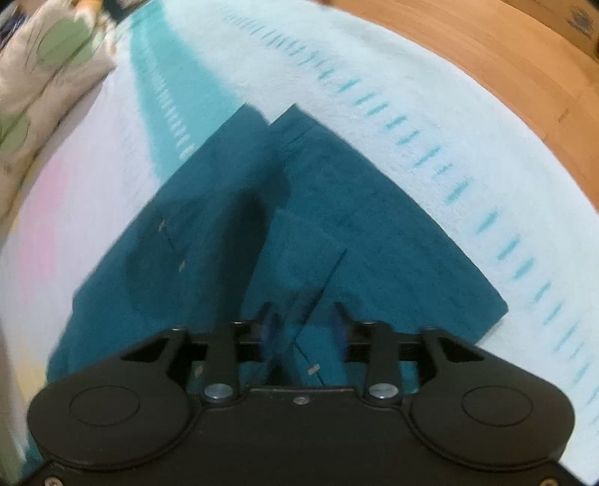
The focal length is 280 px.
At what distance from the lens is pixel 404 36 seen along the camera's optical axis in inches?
8.63

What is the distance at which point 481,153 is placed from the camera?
6.73 inches

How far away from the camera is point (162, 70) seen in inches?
12.21

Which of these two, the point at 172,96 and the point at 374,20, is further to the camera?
the point at 172,96

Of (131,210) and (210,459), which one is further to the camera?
(131,210)

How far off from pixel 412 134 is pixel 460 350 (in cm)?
16.7

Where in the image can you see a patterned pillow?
[45,63]

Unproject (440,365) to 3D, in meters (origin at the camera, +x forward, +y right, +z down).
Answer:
(0.065, 0.036, 0.030)

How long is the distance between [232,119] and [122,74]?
1.204 feet

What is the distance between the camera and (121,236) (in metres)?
0.237

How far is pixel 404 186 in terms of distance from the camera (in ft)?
0.586

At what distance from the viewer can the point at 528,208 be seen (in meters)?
0.153

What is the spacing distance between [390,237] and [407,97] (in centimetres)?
12.6

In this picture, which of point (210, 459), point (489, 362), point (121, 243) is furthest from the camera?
point (121, 243)

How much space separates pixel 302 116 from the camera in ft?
0.697

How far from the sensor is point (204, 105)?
251 mm

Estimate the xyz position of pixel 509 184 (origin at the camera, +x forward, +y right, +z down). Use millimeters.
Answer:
(160, 148, -50)

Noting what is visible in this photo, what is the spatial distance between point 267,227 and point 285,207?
0.019 metres

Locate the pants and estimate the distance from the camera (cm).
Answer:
(299, 209), 19.2 cm

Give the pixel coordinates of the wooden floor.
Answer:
(505,56)
